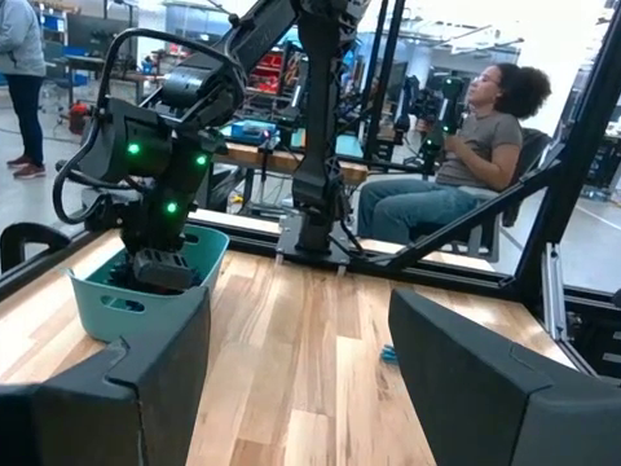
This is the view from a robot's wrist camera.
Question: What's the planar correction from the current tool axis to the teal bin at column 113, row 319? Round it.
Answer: It's 18 cm left and 17 cm down in the gripper's frame.

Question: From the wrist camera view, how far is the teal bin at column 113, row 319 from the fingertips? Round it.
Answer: Around 38 cm, I'd say.

